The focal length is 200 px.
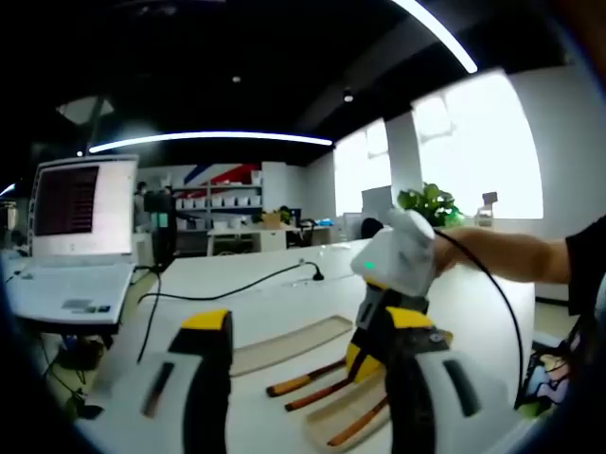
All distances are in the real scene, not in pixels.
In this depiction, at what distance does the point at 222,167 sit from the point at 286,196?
1984 millimetres

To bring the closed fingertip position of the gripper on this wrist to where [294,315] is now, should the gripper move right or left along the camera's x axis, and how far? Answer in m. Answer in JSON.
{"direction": "left", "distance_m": 0.028}

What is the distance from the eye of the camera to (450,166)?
2.074 metres

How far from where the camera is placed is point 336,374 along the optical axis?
0.201 meters

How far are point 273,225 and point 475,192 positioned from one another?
9.803ft

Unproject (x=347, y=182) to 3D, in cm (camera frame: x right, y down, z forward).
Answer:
(83.4, -95.5, 420.6)

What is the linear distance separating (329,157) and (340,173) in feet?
2.018

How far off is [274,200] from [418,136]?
4.003 m

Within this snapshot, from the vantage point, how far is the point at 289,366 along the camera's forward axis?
219 mm

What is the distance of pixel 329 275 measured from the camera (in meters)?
0.638

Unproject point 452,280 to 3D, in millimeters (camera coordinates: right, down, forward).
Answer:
(430, 164, 463)

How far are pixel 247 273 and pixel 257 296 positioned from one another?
0.728 ft

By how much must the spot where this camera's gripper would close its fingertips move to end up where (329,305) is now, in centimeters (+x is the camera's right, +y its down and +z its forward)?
(5.0, 12.9, 29.6)

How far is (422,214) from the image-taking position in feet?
2.945

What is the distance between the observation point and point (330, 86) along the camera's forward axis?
2353 millimetres

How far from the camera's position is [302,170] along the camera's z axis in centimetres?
585.4

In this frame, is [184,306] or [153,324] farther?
[184,306]

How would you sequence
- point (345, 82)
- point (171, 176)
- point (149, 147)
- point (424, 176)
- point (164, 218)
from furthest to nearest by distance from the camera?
point (171, 176) → point (149, 147) → point (164, 218) → point (424, 176) → point (345, 82)

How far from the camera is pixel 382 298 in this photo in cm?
20.4

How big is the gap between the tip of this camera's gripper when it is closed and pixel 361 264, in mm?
71

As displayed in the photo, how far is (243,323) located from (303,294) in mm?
190

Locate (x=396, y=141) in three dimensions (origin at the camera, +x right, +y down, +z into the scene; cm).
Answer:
(143.7, -138.7, 281.9)

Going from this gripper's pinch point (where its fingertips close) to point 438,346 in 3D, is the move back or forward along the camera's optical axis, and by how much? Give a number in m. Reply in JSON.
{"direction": "back", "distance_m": 0.065}

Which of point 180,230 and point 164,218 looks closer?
point 164,218

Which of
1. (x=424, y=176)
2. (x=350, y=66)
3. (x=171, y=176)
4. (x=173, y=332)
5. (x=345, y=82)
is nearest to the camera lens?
(x=173, y=332)

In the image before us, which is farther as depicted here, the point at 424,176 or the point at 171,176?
the point at 171,176

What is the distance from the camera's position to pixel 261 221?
3383 mm
